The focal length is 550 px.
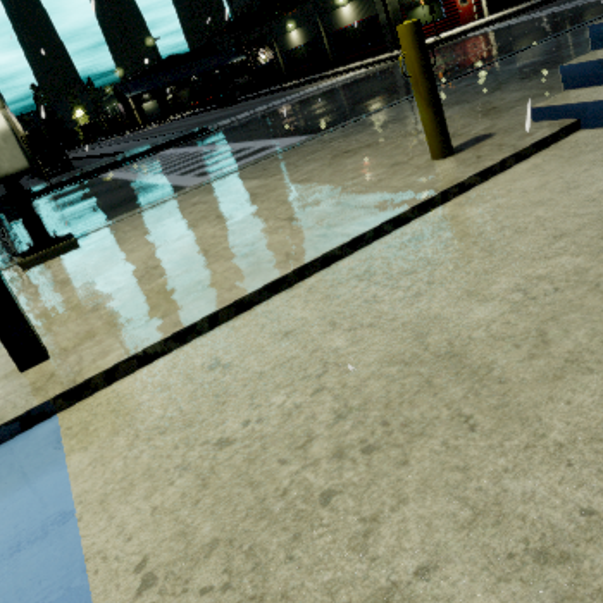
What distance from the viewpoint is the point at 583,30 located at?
10258 millimetres

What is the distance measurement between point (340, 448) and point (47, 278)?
491 centimetres

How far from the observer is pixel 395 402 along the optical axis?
213 centimetres

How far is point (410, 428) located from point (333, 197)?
3.28 meters

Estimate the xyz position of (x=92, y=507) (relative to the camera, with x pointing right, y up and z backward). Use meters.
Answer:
(-0.80, -0.79, -2.26)

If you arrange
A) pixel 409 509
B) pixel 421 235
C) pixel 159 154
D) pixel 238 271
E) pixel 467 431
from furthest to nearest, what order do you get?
pixel 159 154 > pixel 238 271 > pixel 421 235 > pixel 467 431 > pixel 409 509

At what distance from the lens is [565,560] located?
1.34 m

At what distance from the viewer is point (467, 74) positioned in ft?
32.4

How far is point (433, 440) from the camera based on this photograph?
1876mm

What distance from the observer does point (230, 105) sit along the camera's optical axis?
4797cm

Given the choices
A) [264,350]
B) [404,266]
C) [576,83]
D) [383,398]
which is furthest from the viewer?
[576,83]

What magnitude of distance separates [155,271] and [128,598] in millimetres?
3240

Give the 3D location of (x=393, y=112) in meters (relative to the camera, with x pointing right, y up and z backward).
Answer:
(1.49, 3.04, -8.57)

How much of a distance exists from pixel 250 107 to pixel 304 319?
106 ft

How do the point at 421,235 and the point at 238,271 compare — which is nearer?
the point at 421,235

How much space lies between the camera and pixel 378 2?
106ft

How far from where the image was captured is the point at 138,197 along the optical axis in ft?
38.5

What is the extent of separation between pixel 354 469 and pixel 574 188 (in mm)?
2539

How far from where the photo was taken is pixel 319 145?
804 centimetres

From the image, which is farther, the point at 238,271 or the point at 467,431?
the point at 238,271

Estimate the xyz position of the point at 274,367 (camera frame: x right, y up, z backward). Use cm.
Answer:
(-12, -31, -272)

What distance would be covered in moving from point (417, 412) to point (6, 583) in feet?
5.06

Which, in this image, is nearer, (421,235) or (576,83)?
(421,235)
